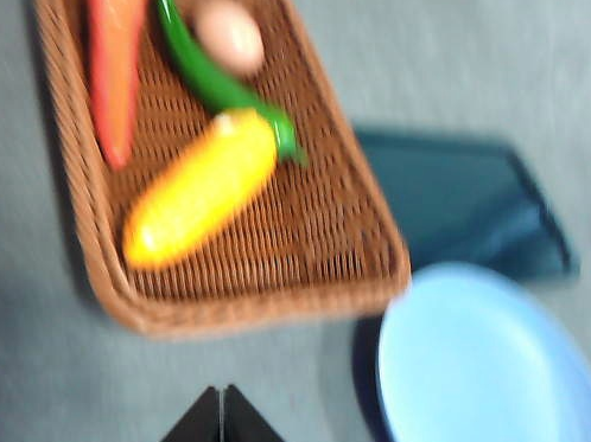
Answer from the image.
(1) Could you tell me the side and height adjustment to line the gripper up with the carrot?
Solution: 67 mm left and 78 mm up.
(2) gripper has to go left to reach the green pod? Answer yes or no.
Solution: Yes.
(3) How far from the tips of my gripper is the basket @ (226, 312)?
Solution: 141 mm.
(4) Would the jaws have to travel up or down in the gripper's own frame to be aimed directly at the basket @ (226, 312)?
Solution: Down.
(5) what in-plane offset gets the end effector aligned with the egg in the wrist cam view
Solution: 5 mm right and 95 mm up.
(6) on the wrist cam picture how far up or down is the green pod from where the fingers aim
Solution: 66 mm up.
